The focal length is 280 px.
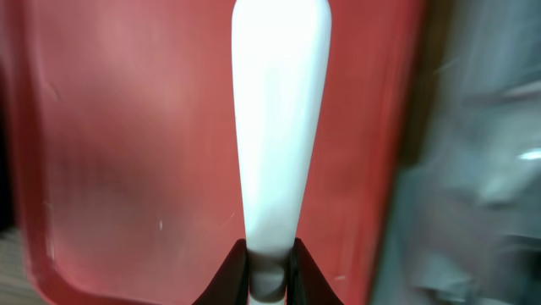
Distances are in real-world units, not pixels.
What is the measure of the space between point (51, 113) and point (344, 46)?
0.25 metres

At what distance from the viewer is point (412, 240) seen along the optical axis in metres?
0.21

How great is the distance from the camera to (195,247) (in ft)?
0.79

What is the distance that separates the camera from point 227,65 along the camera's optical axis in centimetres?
20.7

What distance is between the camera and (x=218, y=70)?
20.9 cm

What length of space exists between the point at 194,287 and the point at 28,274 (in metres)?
0.16

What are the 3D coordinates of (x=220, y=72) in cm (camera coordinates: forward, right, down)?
(20.9, -3.6, -6.0)

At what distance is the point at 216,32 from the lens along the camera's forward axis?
204 millimetres

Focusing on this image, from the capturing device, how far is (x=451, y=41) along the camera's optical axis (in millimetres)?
182

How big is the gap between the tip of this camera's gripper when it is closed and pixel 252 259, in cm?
1.3

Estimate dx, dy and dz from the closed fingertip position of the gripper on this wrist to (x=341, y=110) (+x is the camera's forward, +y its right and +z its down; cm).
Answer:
(10.7, 5.5, -6.5)

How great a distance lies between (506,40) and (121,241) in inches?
13.15

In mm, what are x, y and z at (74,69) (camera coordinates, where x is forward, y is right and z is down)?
(223, -159, -67)

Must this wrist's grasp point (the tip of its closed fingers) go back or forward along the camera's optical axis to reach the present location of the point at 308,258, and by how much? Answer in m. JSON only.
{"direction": "back", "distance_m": 0.018}

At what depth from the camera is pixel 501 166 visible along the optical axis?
0.627 feet

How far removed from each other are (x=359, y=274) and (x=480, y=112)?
14.9 centimetres

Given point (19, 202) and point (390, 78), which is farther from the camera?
point (19, 202)

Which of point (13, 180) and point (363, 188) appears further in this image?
point (13, 180)

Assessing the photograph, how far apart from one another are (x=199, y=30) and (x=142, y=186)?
0.447ft

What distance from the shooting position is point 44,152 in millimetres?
241

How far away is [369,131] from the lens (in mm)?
201

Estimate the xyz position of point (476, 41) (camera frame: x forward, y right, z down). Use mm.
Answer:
(180, 138, -73)

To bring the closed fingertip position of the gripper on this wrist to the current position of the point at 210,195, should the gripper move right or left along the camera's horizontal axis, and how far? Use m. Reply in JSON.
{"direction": "left", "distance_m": 0.047}

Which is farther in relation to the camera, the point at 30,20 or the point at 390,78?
the point at 30,20

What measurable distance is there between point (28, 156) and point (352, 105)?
0.28 m
